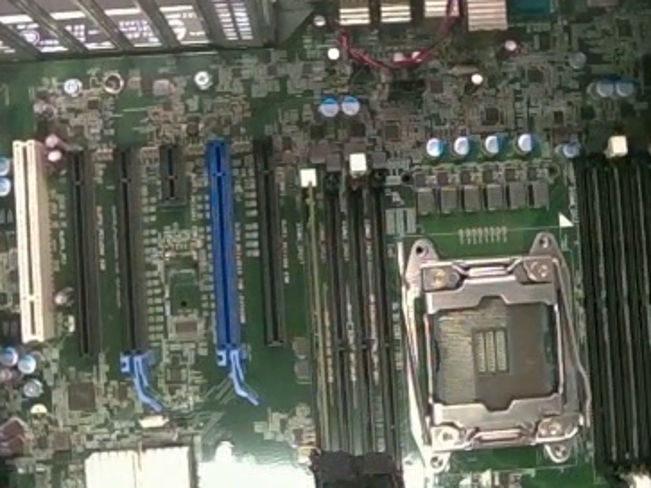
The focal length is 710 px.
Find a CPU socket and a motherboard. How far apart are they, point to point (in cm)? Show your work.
CPU socket: at (497, 379), depth ≈ 31.5 cm
Motherboard: at (259, 259), depth ≈ 31.3 cm
Offset in the image plane ≈ 11.9 cm
Depth offset = 31.5 - 31.3 = 0.2 cm
Straight-line distance = √(offset in the image plane² + depth offset²) = √(11.9² + 0.2²) = 11.9 cm
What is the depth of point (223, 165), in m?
0.31
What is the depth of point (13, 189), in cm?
31.0
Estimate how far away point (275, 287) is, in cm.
31.3
